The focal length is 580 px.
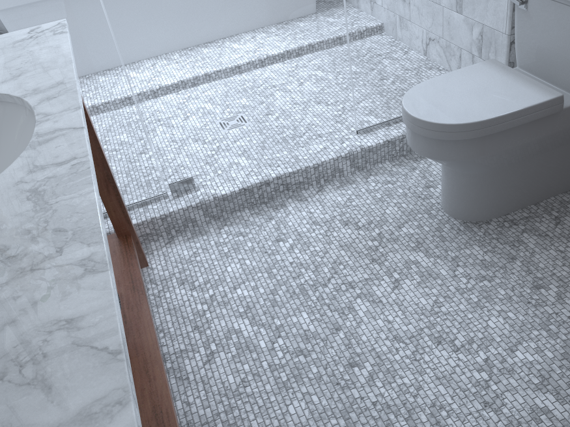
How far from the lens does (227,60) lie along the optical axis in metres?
4.60

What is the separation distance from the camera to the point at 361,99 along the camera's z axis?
14.5ft

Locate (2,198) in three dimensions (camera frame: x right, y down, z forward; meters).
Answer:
(-0.46, -0.02, 0.95)

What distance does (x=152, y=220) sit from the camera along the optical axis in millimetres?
2197

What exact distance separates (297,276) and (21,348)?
4.41 ft

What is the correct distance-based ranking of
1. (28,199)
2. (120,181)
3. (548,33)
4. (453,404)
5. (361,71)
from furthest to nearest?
(361,71) > (120,181) > (548,33) > (453,404) > (28,199)

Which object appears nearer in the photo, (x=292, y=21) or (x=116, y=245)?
(x=116, y=245)

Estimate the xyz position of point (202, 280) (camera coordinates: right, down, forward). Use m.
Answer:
(-0.29, 0.23, 2.03)

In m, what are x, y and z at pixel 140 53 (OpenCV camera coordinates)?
(-1.19, -1.32, 4.79)

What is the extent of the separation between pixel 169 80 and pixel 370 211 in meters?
2.82

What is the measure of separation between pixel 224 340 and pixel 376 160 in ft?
3.42

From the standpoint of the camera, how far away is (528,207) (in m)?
2.06

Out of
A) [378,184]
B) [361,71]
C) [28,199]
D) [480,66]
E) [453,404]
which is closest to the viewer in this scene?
[28,199]

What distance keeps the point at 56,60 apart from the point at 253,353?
0.97 metres

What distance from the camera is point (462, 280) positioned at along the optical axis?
1.83 m

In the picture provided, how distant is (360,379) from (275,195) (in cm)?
94

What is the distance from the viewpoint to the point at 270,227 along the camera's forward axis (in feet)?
7.24

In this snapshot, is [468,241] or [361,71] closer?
[468,241]

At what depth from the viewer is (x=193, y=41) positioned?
4829mm

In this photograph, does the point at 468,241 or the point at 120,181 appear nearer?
the point at 468,241

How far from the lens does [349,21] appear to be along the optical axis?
4993 mm

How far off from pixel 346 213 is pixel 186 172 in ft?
6.64

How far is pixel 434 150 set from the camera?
1.82 m
